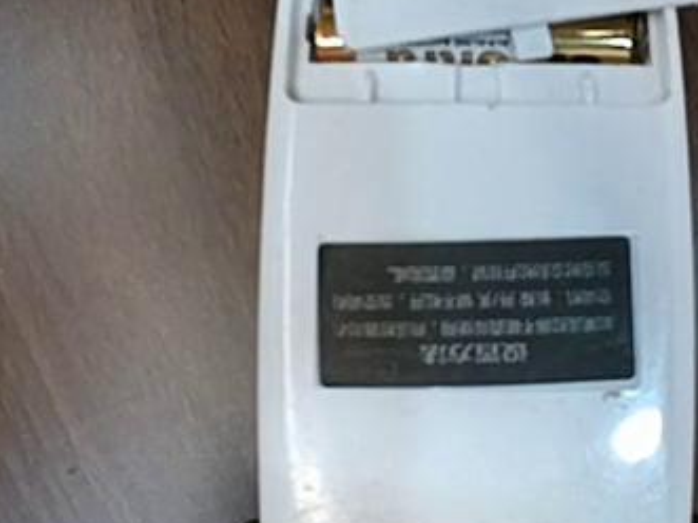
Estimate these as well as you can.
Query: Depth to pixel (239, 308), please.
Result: 10.5cm
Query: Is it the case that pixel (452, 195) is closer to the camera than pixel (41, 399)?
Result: Yes
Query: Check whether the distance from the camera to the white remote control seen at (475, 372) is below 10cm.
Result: Yes
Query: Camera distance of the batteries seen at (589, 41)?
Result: 8.4cm
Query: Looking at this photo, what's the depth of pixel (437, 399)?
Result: 8.1cm
